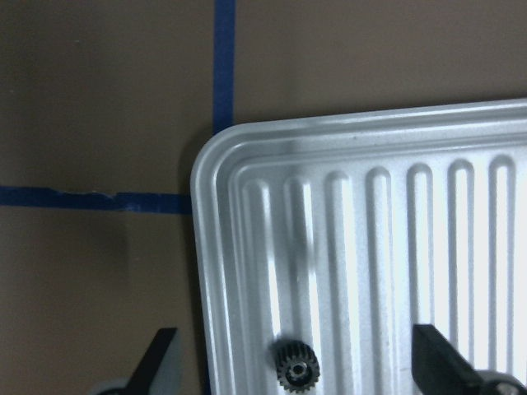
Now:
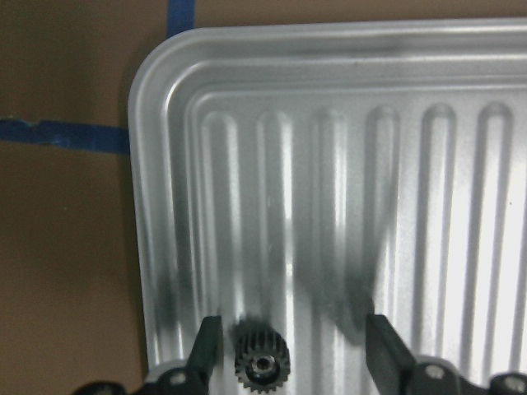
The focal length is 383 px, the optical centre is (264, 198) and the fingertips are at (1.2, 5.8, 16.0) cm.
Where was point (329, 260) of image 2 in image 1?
[344, 285]
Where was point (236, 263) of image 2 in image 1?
[273, 293]
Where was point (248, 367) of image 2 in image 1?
[287, 373]
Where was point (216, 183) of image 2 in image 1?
[255, 231]
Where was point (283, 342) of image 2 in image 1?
[312, 351]
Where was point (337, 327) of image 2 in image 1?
[353, 337]
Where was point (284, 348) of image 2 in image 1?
[313, 356]
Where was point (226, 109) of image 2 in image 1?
[260, 176]
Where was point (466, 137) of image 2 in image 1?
[440, 186]
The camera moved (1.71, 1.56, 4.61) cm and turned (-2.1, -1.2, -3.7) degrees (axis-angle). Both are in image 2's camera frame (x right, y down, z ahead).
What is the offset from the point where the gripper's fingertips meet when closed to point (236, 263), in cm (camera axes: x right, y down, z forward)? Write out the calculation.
In image 1: (273, 293)
Lens distortion: small
Without the rotation = (273, 293) rotated by (2.1, 1.2, 3.7) degrees = (275, 279)
Shift in x = 275 - 236 = 39 px
Pixels from centre = 275 - 264 = 11 px
Depth = (focal length * move right - pixels from centre * move ahead) / shift = (383 * 1.71 - 11 * 4.61) / 39 = (654.93 - 50.71) / 39 = 604.22 / 39 = 15.5 cm
Right of the camera = (x - centre x) * depth / focal length = (236 - 264) * 15.5 / 383 = -1.1 cm
Down from the camera = (y - centre y) * depth / focal length = (263 - 198) * 15.5 / 383 = 2.6 cm
Offset = (right, down, depth) - fingertips = (-1.1, 2.6, 15.5) - (1.2, 5.8, 16.0) = (-2.3, -3.2, -0.5) cm
Between the fingers? no
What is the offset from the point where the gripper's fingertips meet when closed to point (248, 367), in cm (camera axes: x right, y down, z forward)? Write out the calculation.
In image 1: (287, 373)
Lens distortion: small
Without the rotation = (287, 373) rotated by (2.1, 1.2, 3.7) degrees = (284, 358)
Shift in x = 284 - 248 = 36 px
Pixels from centre = 284 - 264 = 20 px
Depth = (focal length * move right - pixels from centre * move ahead) / shift = (383 * 1.71 - 20 * 4.61) / 36 = (654.93 - 92.2) / 36 = 562.73 / 36 = 15.6 cm
Right of the camera = (x - centre x) * depth / focal length = (248 - 264) * 15.6 / 383 = -0.7 cm
Down from the camera = (y - centre y) * depth / focal length = (367 - 198) * 15.6 / 383 = 6.9 cm
Offset = (right, down, depth) - fingertips = (-0.7, 6.9, 15.6) - (1.2, 5.8, 16.0) = (-1.9, 1.1, -0.4) cm
Between the fingers? maybe
